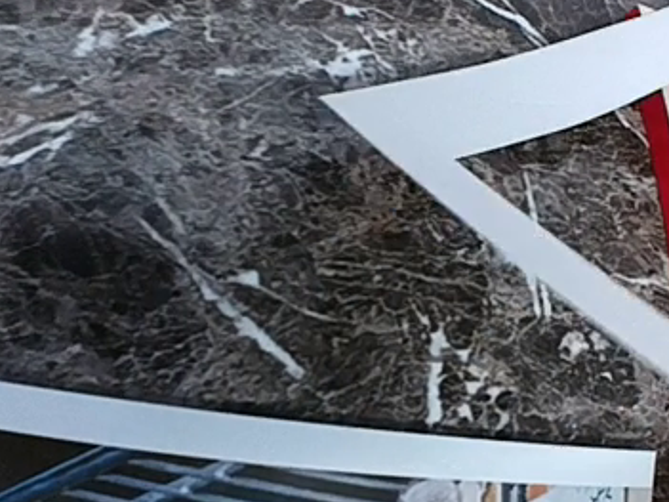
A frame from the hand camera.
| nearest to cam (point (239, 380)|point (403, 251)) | point (239, 380) |
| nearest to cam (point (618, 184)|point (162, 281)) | point (162, 281) |
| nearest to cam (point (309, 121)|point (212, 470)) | point (212, 470) |
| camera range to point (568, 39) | 343 millimeters |
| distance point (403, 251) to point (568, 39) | 177 millimeters |
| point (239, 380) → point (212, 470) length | 35 millimeters |
